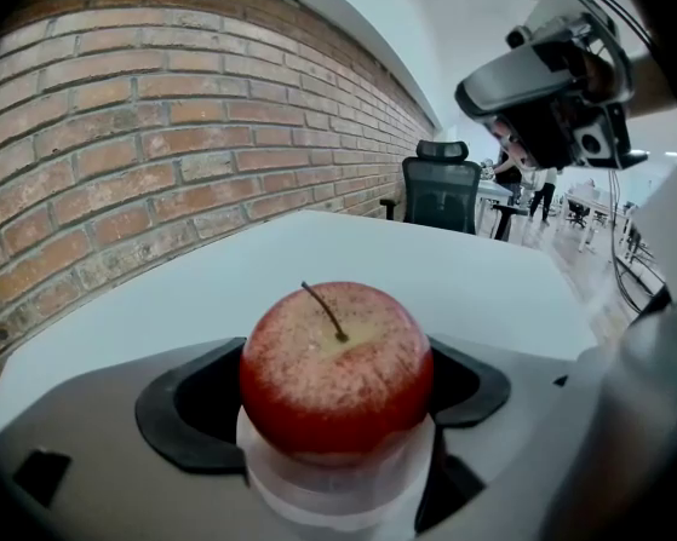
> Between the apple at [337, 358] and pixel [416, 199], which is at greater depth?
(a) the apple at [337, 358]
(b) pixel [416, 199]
(b) pixel [416, 199]
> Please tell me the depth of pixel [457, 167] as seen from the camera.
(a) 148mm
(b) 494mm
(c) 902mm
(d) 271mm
(c) 902mm
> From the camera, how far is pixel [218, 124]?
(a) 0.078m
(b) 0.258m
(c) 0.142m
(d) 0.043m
(b) 0.258m
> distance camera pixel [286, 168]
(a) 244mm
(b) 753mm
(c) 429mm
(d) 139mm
(c) 429mm
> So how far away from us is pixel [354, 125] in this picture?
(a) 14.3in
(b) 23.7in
(b) 23.7in
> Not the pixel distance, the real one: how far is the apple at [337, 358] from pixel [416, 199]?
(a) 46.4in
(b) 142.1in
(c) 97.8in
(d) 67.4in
(a) 46.4in
